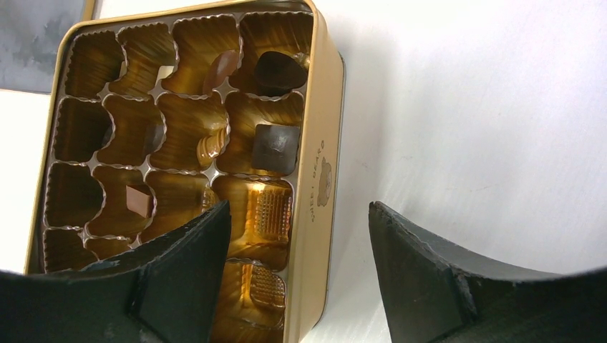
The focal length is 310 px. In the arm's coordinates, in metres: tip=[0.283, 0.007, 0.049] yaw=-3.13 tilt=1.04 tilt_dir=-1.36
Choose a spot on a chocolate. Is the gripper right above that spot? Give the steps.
Chocolate: pixel (279, 74)
Spot straight below the gripper: (298, 207)
Offset right in the image ≈ -0.015 m
Offset up in the image ≈ 0.074 m
Image right, in the arm's axes = (cos(yaw), sin(yaw)) = (cos(-3.13), sin(-3.13)) = (-1.000, -0.012)
Image up, in the arm's axes = (-sin(yaw), cos(yaw)) = (0.012, -1.000)
Move = offset right × image right + offset up × image up = -0.015 × (-1.000, -0.012) + 0.074 × (0.012, -1.000) = (0.016, -0.074) m
New position = tip + move = (0.283, 0.007) + (0.016, -0.074) = (0.299, -0.067) m
Length of the move = √(0.016² + (-0.074)²) = 0.076 m
Lined up (within 0.02 m)? 0.076 ≥ 0.02, so no
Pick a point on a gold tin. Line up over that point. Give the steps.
Gold tin: pixel (148, 132)
Spot straight below the gripper: (298, 207)
Offset right in the image ≈ -0.103 m
Offset up in the image ≈ 0.047 m
Image right, in the arm's axes = (cos(yaw), sin(yaw)) = (cos(-3.13), sin(-3.13)) = (-1.000, -0.012)
Image up, in the arm's axes = (-sin(yaw), cos(yaw)) = (0.012, -1.000)
Move = offset right × image right + offset up × image up = -0.103 × (-1.000, -0.012) + 0.047 × (0.012, -1.000) = (0.104, -0.046) m
New position = tip + move = (0.283, 0.007) + (0.104, -0.046) = (0.387, -0.039) m
Length of the move = √(0.104² + (-0.046)²) = 0.114 m
Lined up already (within 0.02 m)? 0.114 ≥ 0.02, so no
